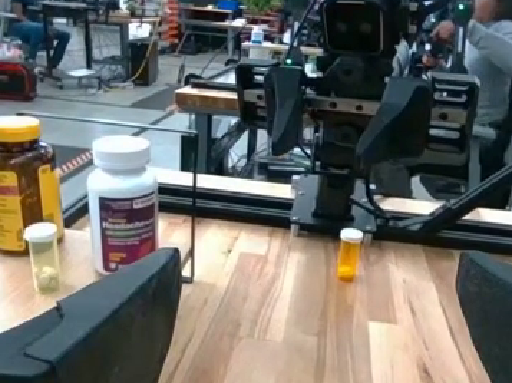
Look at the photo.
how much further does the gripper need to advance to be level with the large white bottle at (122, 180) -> 12.0in
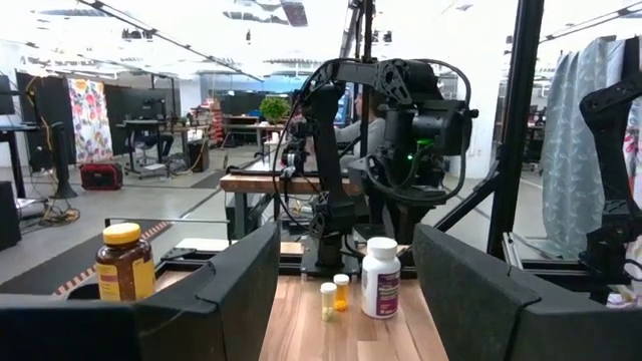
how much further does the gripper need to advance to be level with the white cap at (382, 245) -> 14.6in
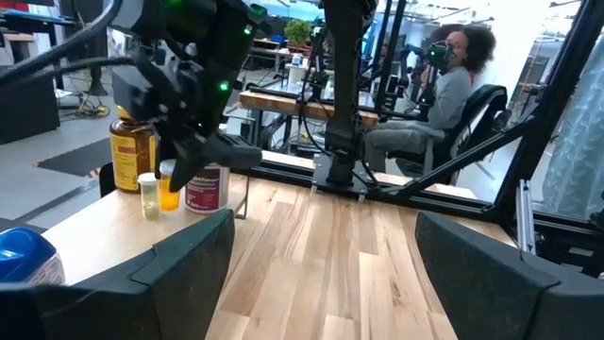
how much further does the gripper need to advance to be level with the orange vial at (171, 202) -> 11.7in
